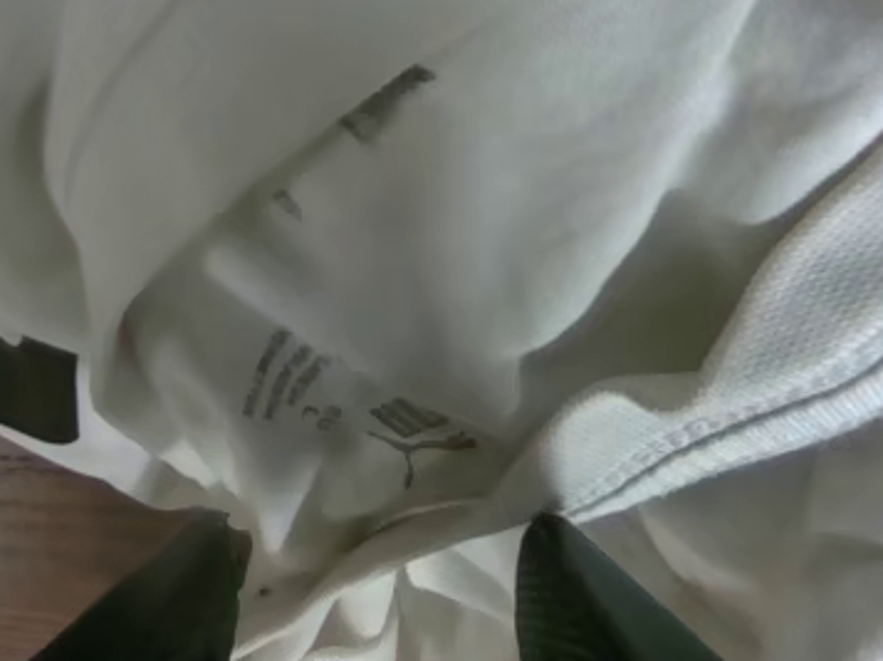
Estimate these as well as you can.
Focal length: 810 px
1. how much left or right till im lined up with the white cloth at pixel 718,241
right 3.3 centimeters
